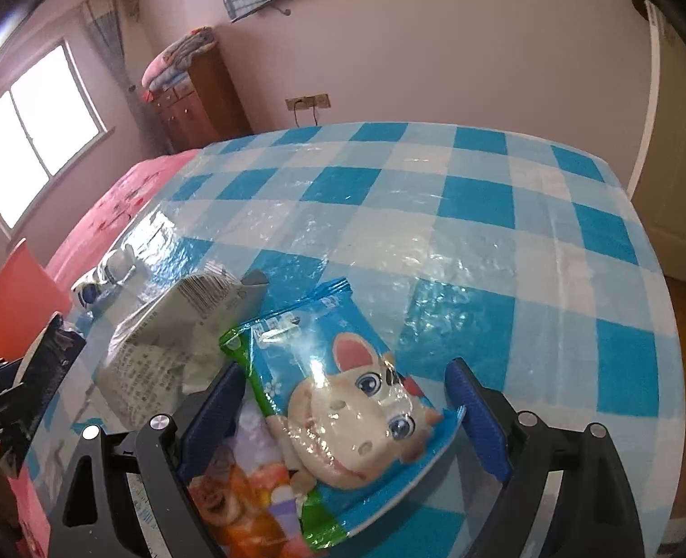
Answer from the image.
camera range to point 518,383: 0.105 m.
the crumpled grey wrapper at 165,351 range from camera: 0.120 m.
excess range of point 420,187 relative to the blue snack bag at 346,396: 0.111 m.
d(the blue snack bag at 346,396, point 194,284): 0.101 m.
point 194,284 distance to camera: 0.137 m.
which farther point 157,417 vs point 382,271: Point 382,271.
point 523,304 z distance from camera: 0.128 m.
